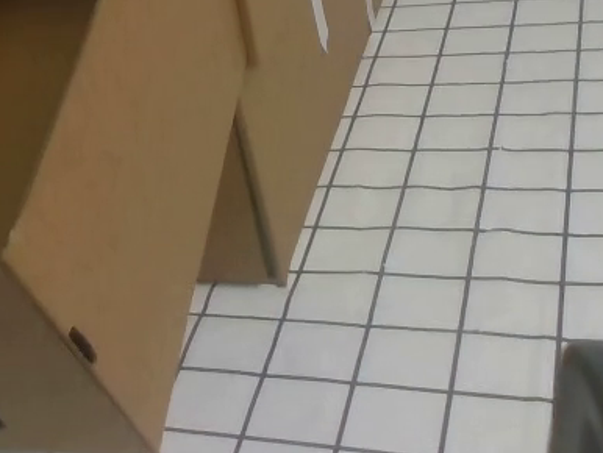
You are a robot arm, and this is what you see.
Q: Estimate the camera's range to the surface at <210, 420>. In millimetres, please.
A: 464 millimetres.
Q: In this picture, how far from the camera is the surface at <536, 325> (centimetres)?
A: 47.7 centimetres.
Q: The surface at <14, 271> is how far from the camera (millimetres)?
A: 234 millimetres.
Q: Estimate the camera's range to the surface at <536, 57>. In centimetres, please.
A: 66.6 centimetres.
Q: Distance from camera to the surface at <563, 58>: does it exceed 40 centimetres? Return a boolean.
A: True
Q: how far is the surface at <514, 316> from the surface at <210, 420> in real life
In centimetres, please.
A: 16.2 centimetres.
